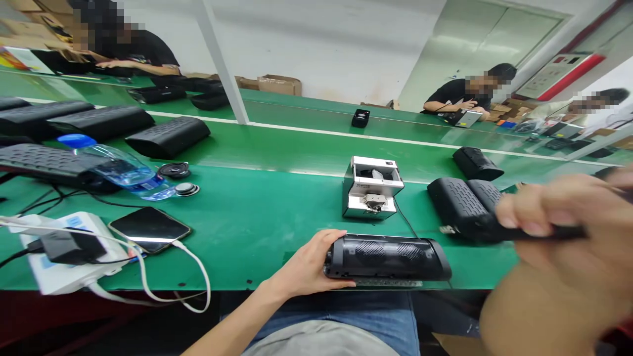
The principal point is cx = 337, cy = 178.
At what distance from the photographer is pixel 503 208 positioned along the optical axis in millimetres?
139

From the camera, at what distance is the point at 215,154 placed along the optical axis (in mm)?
633

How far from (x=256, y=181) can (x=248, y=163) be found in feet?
0.477

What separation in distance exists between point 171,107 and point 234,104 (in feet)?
1.863

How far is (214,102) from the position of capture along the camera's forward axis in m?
0.849

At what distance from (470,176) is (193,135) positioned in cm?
115.0

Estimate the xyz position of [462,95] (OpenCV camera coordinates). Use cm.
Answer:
(111.4, -97.8, 138.1)

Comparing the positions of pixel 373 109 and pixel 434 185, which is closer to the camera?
pixel 434 185

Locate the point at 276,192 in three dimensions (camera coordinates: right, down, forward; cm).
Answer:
(-18.4, 6.0, 46.6)

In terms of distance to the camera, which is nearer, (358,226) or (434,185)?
(358,226)

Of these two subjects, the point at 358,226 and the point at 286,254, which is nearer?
the point at 286,254

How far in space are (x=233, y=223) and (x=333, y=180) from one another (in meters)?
0.326

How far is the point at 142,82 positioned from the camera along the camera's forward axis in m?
1.215

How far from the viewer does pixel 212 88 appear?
40.20 inches

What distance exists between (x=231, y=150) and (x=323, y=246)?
0.684 m

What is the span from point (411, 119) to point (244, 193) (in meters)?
1.666

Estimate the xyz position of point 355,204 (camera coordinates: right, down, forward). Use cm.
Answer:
(4.4, 9.0, 38.9)

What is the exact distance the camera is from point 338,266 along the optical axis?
26.5cm

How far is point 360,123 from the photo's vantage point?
0.940m

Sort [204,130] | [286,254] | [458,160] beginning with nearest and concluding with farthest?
[286,254] < [204,130] < [458,160]

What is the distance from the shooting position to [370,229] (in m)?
0.421

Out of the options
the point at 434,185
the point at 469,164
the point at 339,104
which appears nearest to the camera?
the point at 434,185

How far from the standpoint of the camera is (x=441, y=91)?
1478 mm
